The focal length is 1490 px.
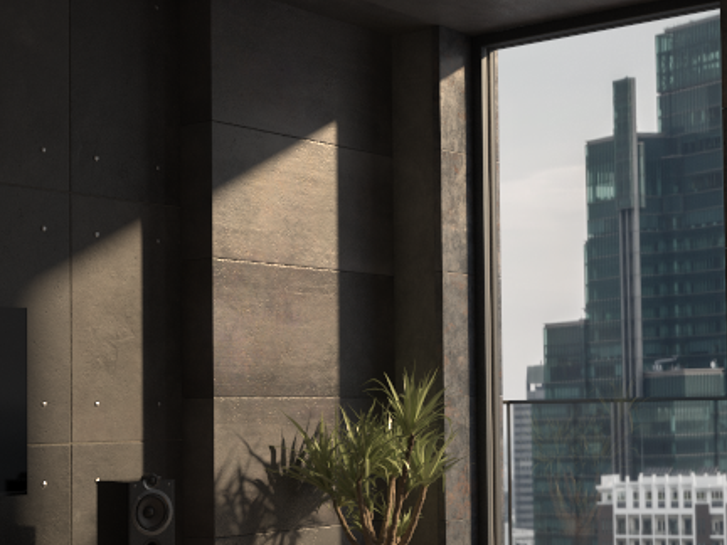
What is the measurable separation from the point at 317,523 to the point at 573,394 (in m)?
1.34

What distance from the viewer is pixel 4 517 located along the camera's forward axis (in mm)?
5915

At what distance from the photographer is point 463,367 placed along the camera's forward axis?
7.27 metres

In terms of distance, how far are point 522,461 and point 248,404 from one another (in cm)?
142

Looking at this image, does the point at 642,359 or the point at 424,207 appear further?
the point at 424,207

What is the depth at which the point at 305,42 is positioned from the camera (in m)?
7.08

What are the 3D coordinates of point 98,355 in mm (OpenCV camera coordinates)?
(-1078, 348, 6305)

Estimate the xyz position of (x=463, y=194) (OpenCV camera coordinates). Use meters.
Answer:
(0.50, -0.38, 7.36)

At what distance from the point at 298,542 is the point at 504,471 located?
1099mm

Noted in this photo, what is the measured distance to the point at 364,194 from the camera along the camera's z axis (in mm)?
7318

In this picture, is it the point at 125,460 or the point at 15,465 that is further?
the point at 125,460

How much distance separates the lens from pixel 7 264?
19.7 ft

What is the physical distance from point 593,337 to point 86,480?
7.81ft

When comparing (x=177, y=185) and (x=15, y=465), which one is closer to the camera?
(x=15, y=465)

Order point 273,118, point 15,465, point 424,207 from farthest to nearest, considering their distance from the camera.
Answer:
point 424,207 > point 273,118 > point 15,465

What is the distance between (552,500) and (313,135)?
206 cm

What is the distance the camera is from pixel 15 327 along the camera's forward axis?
5.92 metres

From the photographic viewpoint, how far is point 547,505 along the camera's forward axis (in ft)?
23.2

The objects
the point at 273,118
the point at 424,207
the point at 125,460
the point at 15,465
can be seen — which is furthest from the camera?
the point at 424,207

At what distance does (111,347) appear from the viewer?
20.9ft

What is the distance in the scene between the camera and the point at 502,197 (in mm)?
7361

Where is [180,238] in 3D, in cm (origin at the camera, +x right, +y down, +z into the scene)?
(-79, -15, 669)

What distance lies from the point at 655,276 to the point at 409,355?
51.9 inches
